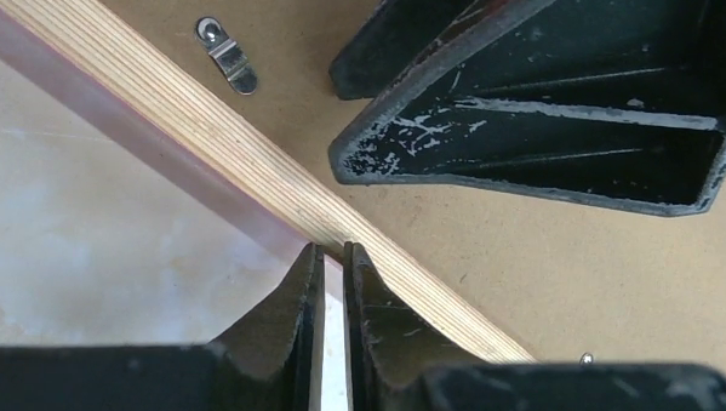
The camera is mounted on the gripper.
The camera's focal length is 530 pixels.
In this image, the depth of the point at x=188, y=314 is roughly 15.2 cm.
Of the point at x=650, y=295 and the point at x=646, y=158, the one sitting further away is the point at x=650, y=295.
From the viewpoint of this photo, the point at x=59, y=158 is 13.1 cm away.
